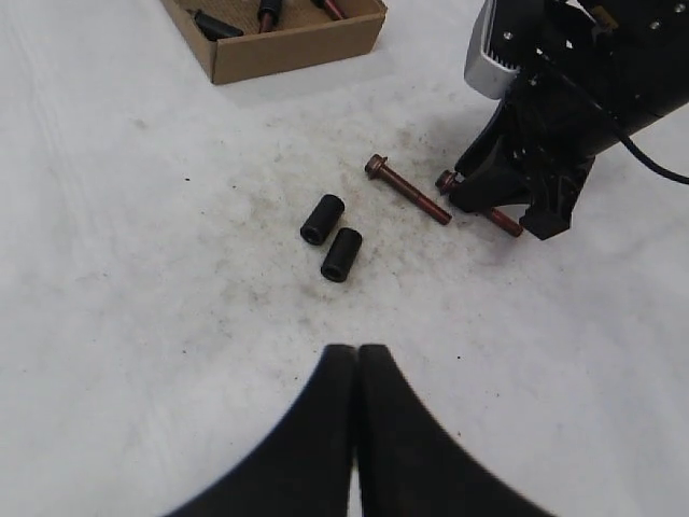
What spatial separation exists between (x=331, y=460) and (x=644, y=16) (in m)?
0.281

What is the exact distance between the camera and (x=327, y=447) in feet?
0.250

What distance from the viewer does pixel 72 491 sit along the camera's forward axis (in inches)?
9.74

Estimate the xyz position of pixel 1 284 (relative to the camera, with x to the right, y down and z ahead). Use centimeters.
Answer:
(-18.4, 2.7, 28.7)

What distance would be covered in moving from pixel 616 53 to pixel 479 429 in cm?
22.1

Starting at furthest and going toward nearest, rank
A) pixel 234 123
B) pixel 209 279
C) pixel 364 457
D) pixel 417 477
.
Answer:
1. pixel 234 123
2. pixel 209 279
3. pixel 364 457
4. pixel 417 477

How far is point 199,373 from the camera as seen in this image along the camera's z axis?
28.9 cm

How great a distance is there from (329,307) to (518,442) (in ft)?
0.447

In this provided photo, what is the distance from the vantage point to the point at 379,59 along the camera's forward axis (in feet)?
1.549

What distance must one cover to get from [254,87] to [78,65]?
0.124 metres

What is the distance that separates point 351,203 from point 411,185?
0.048 m

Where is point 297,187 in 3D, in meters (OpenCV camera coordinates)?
(-0.034, -0.033, 0.373)

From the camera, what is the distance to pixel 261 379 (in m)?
0.296

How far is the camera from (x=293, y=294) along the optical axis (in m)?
0.329

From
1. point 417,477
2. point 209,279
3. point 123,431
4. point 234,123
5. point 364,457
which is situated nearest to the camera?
point 417,477

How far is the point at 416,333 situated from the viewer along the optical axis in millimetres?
337

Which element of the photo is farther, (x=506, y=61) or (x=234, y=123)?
(x=234, y=123)

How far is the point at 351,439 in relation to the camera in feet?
0.315

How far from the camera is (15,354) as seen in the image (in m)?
0.271

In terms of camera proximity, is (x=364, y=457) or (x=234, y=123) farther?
(x=234, y=123)

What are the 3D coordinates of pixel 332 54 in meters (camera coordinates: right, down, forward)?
(-0.011, -0.152, 0.447)

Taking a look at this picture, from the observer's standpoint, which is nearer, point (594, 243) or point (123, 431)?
point (123, 431)

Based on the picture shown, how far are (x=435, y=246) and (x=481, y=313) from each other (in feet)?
0.186
